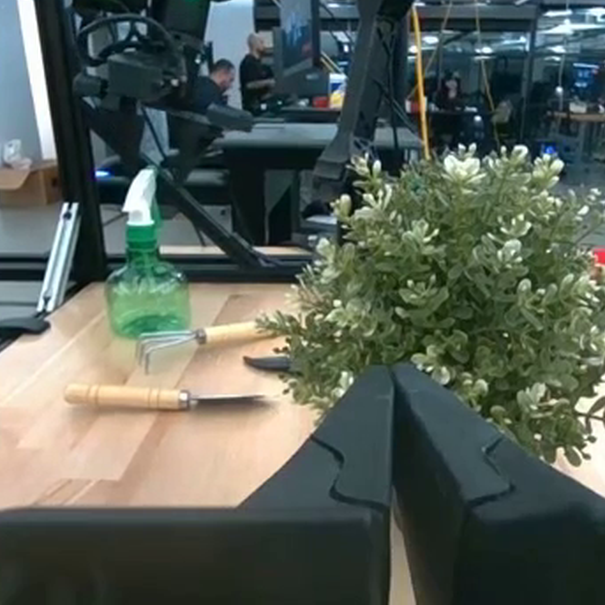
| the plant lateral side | Right. |
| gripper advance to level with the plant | 133 mm. |
